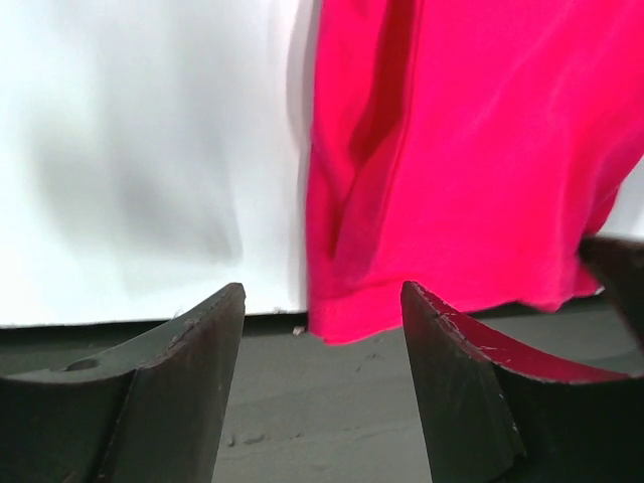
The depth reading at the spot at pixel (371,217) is 151mm.
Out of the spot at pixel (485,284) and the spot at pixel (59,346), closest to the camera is the spot at pixel (59,346).
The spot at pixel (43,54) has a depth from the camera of 116mm.
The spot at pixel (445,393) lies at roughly 98mm from the camera.
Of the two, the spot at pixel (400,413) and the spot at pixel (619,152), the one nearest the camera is the spot at pixel (619,152).
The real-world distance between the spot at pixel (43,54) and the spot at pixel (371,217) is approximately 117mm.
